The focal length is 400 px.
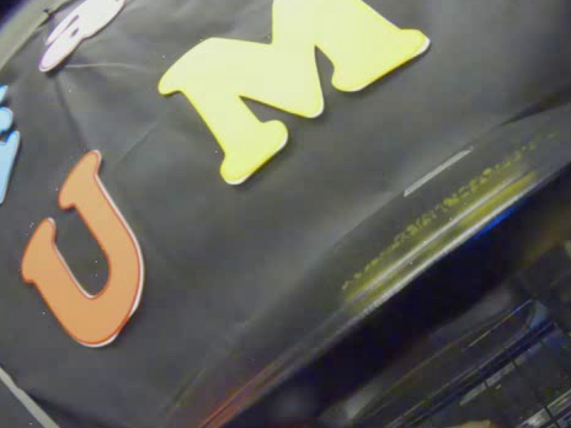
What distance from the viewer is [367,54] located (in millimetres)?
521

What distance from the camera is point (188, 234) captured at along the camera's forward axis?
0.60 metres

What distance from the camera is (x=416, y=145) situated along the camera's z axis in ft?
1.63

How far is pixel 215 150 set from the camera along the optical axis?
1.952 feet

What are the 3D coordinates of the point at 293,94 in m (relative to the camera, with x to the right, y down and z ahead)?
(-0.005, -0.197, 0.558)

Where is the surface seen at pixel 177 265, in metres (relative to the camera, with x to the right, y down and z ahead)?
(-0.173, 0.077, 0.601)

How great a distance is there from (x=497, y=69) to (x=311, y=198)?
324 millimetres

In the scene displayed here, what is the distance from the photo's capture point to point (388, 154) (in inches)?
20.09

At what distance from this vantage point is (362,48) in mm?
524

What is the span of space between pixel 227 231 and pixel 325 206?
15.2cm

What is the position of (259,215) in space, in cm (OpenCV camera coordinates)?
(-3.8, 0.2, 56.8)

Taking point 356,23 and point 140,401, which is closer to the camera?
point 356,23

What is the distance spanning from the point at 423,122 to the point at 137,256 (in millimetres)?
487

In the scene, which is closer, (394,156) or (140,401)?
(394,156)

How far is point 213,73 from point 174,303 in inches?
15.87

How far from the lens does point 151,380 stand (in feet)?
2.09

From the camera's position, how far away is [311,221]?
54.3 cm

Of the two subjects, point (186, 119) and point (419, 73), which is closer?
point (419, 73)

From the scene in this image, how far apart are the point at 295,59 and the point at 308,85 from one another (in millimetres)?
58

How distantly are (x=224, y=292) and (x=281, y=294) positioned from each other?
3.55 inches

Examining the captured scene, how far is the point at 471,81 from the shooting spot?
470 millimetres
